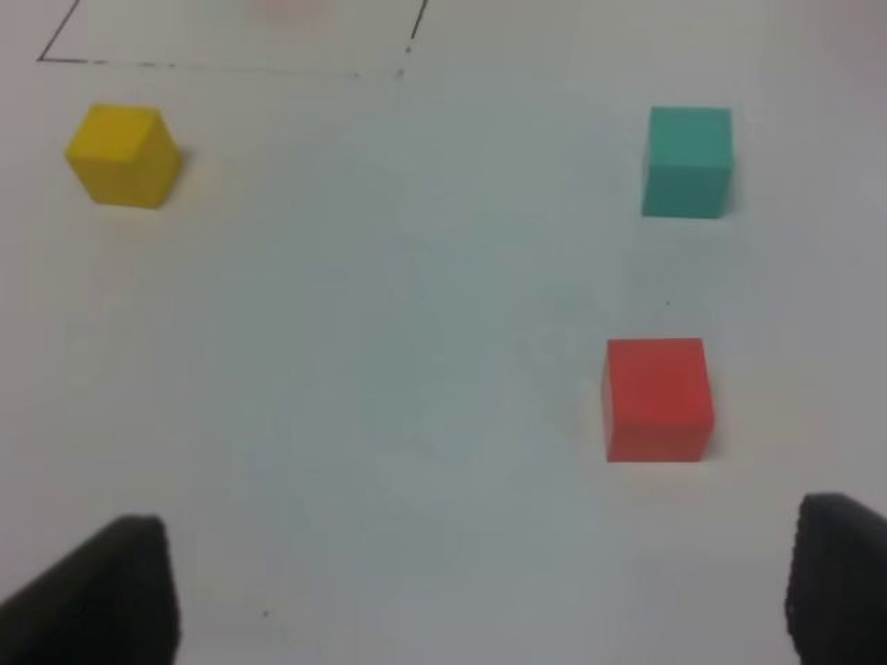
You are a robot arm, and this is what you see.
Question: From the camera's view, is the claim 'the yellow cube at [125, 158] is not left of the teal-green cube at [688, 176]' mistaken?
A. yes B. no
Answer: A

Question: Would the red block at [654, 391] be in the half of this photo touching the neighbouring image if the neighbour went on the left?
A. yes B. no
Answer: B

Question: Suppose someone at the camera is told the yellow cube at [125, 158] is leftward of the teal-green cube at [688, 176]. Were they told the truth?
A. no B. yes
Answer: B

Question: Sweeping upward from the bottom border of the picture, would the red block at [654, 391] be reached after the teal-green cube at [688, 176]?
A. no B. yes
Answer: A

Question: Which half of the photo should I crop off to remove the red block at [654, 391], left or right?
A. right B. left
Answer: A

